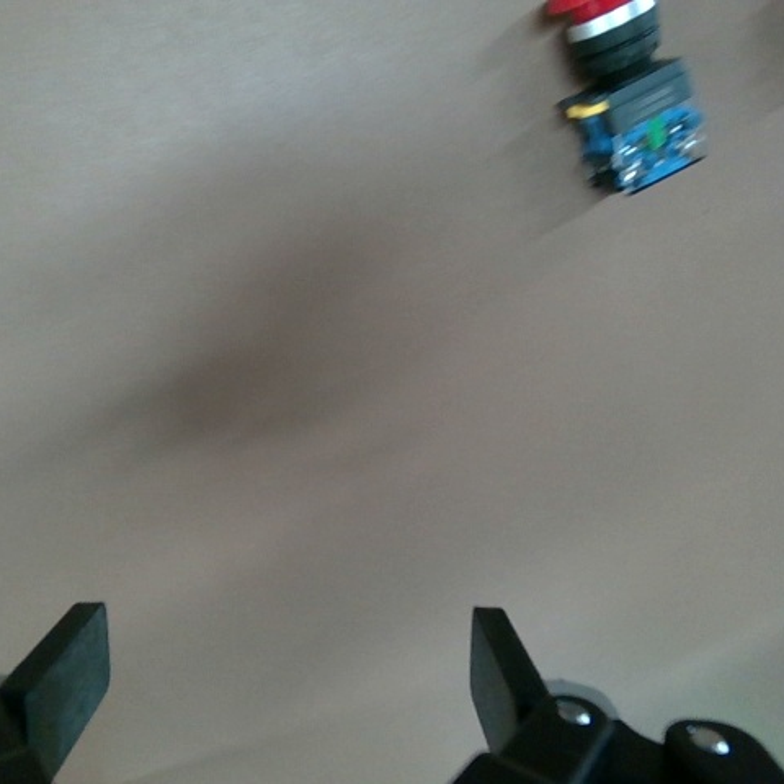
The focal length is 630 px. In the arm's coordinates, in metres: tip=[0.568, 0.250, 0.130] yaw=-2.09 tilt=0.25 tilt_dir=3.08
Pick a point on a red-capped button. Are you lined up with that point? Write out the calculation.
Red-capped button: pixel (619, 84)
Spot straight below the gripper: (277, 424)
Error right in the picture ≈ 0.133 m
Error up in the picture ≈ 0.143 m
Picture right, in the arm's axes = (cos(yaw), sin(yaw)) = (cos(-2.09), sin(-2.09)) = (-0.496, -0.868)
Picture up, in the arm's axes = (-sin(yaw), cos(yaw)) = (0.868, -0.496)
Move = error right · picture right + error up · picture up = 0.133 · (-0.496, -0.868) + 0.143 · (0.868, -0.496) = (0.058, -0.186) m
Target = tip + move = (0.568, 0.250) + (0.058, -0.186) = (0.626, 0.064) m
Distance to move = √(0.058² + (-0.186)²) = 0.195 m
Lined up (within 0.02 m)? 0.195 ≥ 0.02, so no
